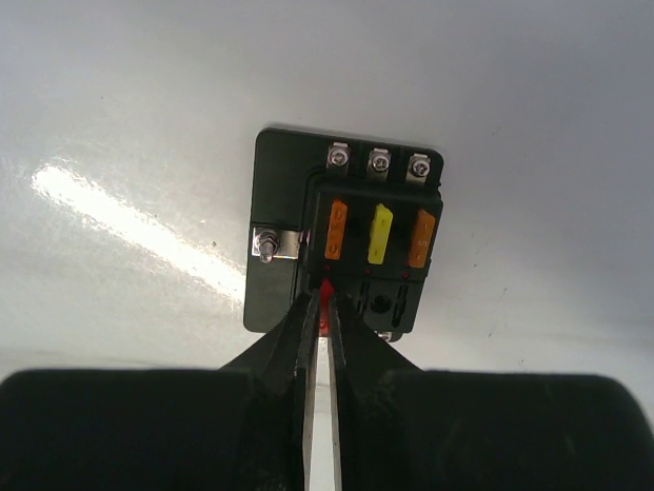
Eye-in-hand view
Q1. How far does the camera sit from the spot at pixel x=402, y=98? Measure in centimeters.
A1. 15.4

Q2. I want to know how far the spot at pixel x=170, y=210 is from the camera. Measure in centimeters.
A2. 16.7

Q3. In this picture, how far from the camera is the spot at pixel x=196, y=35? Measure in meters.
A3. 0.143

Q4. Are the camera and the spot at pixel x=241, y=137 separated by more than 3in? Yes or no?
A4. yes

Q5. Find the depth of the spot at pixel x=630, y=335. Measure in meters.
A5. 0.201

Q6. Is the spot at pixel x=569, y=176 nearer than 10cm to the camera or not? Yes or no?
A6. no

